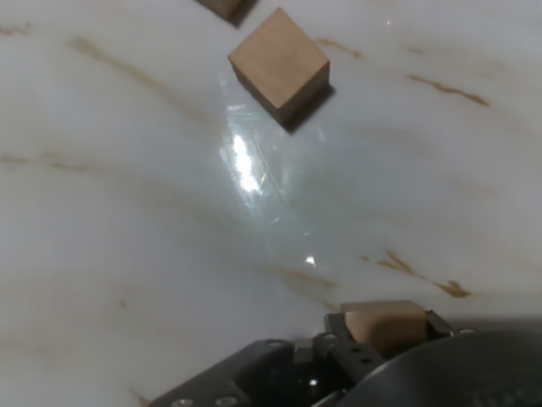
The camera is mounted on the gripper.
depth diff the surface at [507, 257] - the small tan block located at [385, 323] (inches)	2.2
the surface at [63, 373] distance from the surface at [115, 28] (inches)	6.2
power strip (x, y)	No power strip visible
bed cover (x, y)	Not visible
